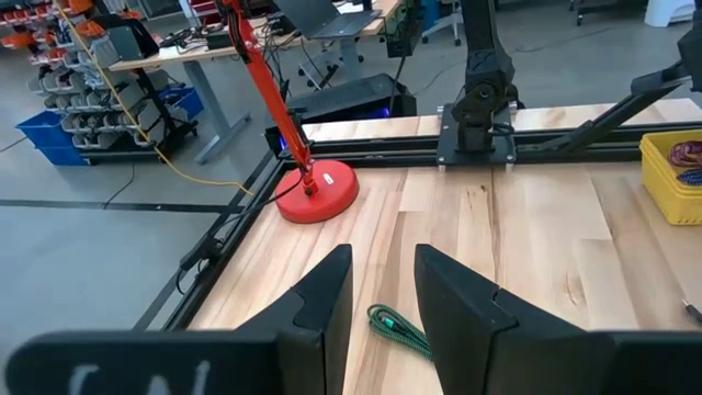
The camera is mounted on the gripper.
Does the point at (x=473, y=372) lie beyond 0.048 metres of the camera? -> yes
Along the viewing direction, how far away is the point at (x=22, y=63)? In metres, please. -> around 4.22 metres
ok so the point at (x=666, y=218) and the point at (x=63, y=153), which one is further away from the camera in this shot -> the point at (x=63, y=153)
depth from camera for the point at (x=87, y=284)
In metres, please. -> around 1.93 metres
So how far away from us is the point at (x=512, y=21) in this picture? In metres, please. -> around 3.82 metres
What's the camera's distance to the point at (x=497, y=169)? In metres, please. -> around 0.59 metres
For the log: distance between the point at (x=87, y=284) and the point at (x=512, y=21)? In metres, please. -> around 4.43 metres
